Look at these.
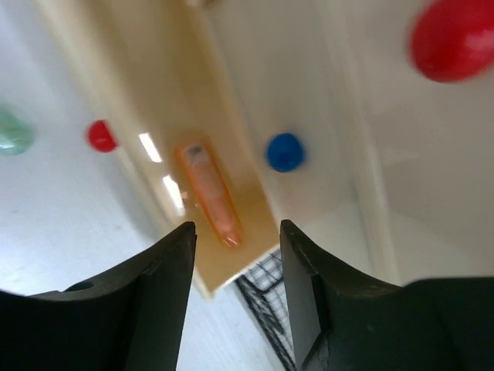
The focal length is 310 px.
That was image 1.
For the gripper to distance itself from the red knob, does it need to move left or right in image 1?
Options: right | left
right
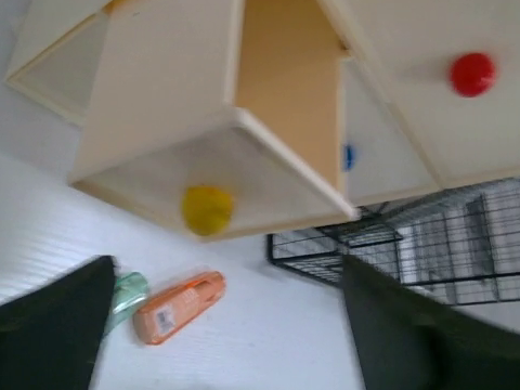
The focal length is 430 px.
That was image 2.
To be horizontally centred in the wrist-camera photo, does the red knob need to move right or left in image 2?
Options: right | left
left
